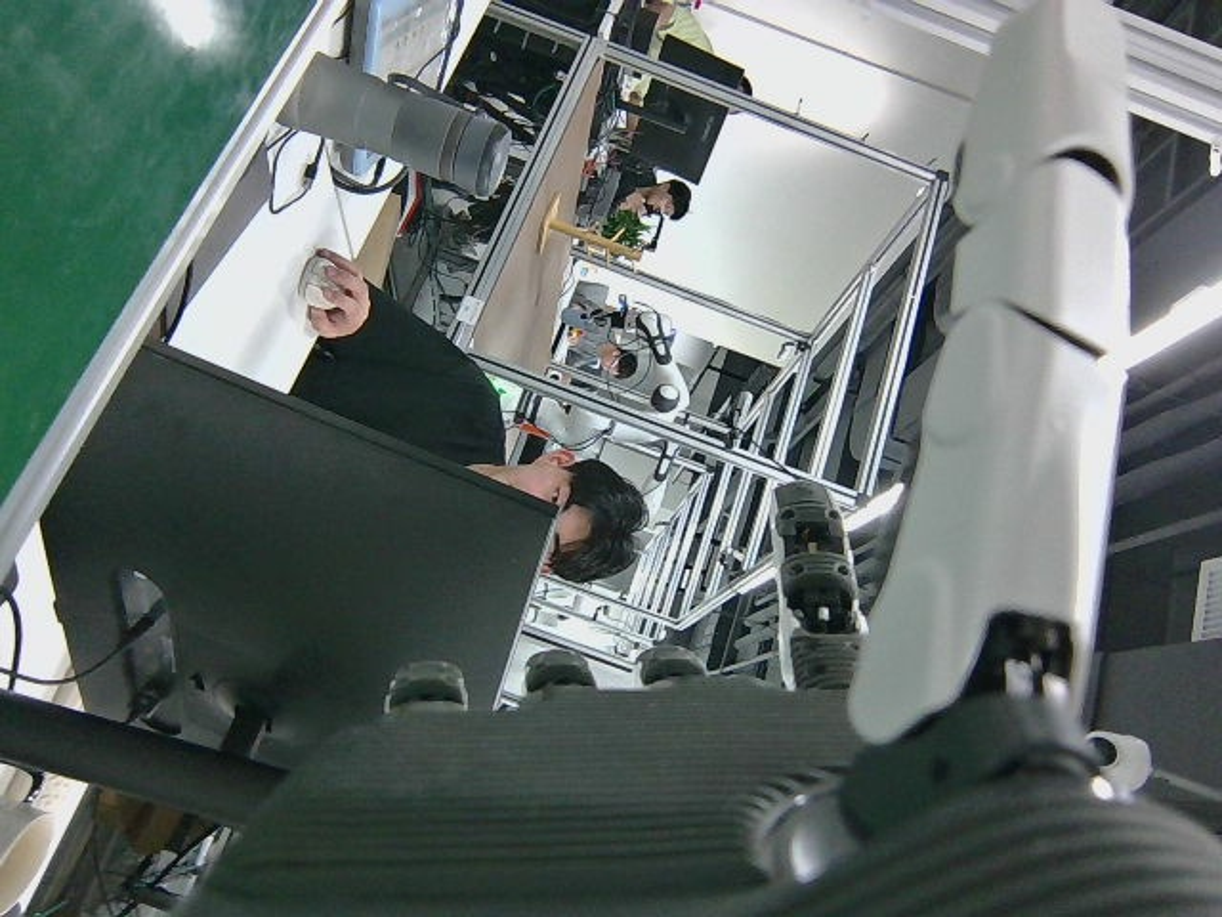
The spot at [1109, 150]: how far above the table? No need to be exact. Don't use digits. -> Seventeen centimetres.
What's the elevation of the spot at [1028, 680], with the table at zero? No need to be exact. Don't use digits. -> Seventeen centimetres.
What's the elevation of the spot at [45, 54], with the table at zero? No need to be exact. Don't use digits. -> Zero centimetres.
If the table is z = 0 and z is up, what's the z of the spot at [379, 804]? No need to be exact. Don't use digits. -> Twelve centimetres.
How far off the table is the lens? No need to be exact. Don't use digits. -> Thirteen centimetres.
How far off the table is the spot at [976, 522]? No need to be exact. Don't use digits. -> Sixteen centimetres.
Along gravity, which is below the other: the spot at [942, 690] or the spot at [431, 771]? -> The spot at [431, 771].
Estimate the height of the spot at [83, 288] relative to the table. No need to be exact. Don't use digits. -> Zero centimetres.
